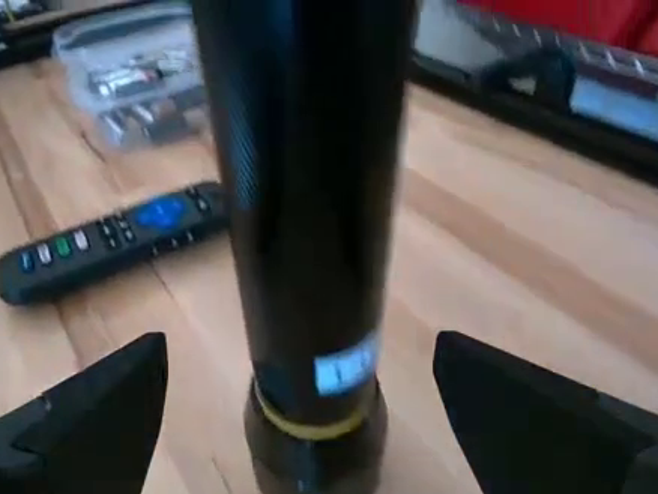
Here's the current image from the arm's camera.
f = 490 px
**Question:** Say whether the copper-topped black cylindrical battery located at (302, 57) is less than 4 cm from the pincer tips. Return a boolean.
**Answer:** false

